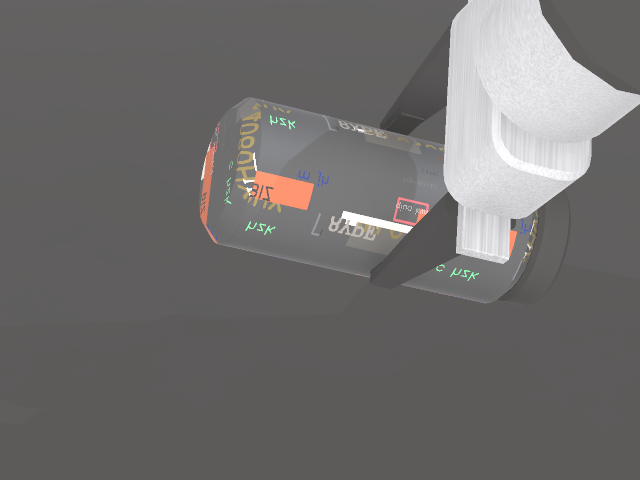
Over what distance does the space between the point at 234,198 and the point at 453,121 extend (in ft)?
0.345

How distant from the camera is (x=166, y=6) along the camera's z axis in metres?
1.400

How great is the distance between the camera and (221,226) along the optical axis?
875mm

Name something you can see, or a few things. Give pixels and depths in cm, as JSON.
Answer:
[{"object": "jar", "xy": [356, 202], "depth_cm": 87.4}]

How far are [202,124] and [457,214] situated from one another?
0.431m

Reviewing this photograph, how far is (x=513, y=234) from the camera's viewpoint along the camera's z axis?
0.897 metres

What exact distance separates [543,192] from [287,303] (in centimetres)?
26.3

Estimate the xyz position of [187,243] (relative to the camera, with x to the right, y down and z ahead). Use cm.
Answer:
(-6.6, 0.2, 108.6)

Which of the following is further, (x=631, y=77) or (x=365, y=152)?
(x=365, y=152)

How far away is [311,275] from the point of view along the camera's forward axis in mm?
1052

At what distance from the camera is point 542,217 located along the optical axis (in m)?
0.906

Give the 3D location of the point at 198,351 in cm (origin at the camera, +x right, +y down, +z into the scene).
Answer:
(-5.5, 5.0, 98.5)

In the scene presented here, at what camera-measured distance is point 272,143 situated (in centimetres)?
86.4

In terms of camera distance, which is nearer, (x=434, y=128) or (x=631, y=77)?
(x=631, y=77)

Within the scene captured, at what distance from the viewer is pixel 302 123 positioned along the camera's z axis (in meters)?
0.877

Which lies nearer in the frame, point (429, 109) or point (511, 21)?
point (511, 21)

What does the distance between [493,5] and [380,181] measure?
12.8 centimetres

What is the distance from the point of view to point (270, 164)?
2.828 feet
